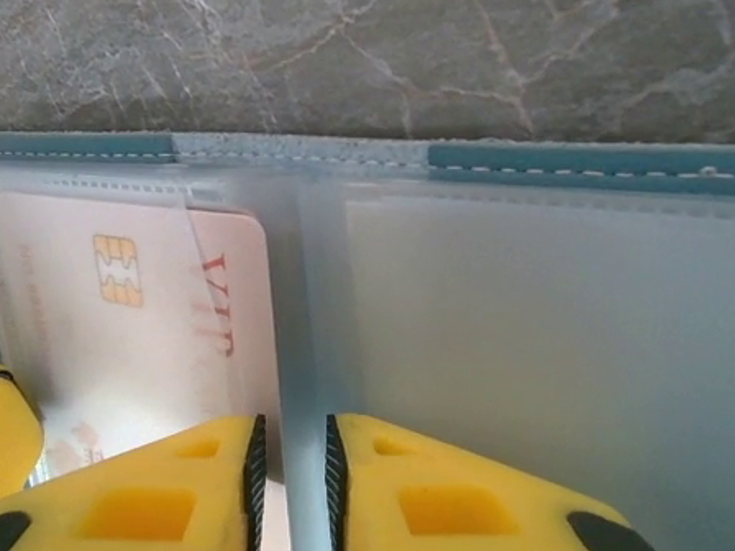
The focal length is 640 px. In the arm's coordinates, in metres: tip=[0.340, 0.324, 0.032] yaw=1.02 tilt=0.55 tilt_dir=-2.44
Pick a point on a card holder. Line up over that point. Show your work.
Card holder: pixel (579, 314)
Spot straight below the gripper: (296, 442)
Gap right in the image ≈ 0.035 m
Gap up in the image ≈ 0.026 m
Image right, in the arm's axes = (cos(yaw), sin(yaw)) = (cos(1.02), sin(1.02)) = (0.523, 0.852)
Image up, in the arm's axes = (-sin(yaw), cos(yaw)) = (-0.852, 0.523)
Move = gap right * image right + gap up * image up = 0.035 * (0.523, 0.852) + 0.026 * (-0.852, 0.523) = (-0.004, 0.043) m
Target = tip + move = (0.340, 0.324) + (-0.004, 0.043) = (0.336, 0.367) m
Distance to move = sqrt((-0.004)^2 + 0.043^2) = 0.043 m
Lined up before moving (within 0.02 m)? 0.043 >= 0.02, so no
